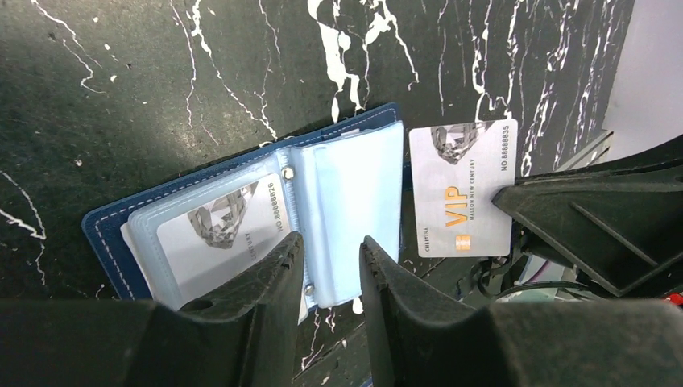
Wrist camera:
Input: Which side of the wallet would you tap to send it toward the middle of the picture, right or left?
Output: left
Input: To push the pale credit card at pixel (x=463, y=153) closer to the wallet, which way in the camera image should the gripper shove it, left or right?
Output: left
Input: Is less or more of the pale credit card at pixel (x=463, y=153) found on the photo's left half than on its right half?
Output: less
